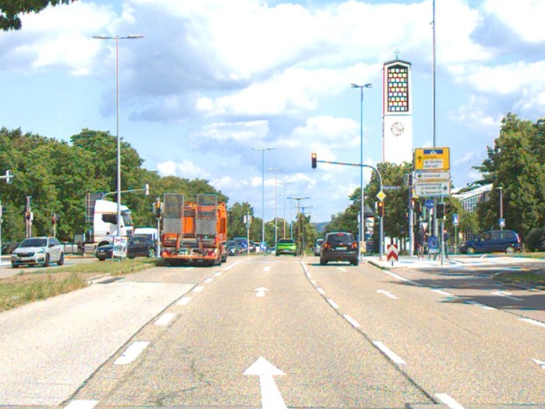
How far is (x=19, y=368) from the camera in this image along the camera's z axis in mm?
13514

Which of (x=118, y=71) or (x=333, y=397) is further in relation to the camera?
(x=118, y=71)

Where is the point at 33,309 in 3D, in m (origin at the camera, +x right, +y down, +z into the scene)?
(-4.93, 2.05, 24.00)

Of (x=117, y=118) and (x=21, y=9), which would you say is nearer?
(x=21, y=9)

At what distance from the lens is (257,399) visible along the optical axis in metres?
11.0

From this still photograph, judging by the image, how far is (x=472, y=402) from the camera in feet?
36.3

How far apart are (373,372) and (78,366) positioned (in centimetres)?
348

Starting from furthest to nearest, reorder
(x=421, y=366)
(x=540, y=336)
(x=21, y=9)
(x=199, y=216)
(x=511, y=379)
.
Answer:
(x=199, y=216) → (x=21, y=9) → (x=540, y=336) → (x=421, y=366) → (x=511, y=379)

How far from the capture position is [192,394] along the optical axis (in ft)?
37.7

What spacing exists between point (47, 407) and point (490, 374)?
5429 mm

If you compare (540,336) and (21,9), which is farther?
(21,9)

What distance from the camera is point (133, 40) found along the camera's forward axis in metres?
54.7

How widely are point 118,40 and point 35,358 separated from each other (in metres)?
41.4

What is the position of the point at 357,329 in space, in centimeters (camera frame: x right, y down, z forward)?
(146, 204, 1988)

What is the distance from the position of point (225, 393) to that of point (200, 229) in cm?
4138

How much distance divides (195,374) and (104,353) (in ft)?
7.97

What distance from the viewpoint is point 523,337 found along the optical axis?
18937 millimetres

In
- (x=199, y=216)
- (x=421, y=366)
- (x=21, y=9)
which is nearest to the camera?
(x=421, y=366)

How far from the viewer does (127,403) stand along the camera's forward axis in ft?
35.5

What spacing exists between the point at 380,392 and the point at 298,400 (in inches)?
42.6

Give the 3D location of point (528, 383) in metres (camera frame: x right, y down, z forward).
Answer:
(2.78, 1.86, 12.62)

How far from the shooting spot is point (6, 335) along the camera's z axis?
57.7 ft

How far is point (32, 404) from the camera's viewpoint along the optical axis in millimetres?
10743
